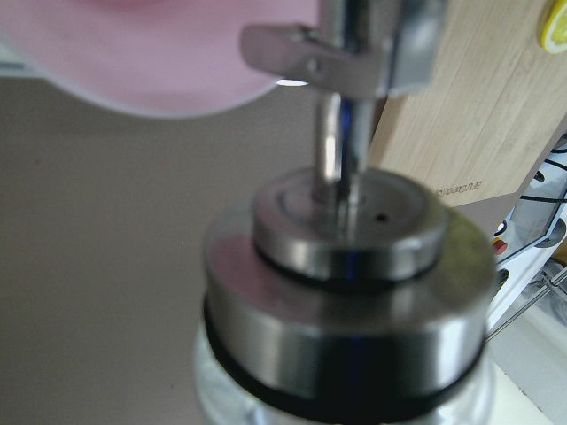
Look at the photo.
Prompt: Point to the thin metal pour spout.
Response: (x=340, y=150)

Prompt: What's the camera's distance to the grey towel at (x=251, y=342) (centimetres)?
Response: no grey towel in this image

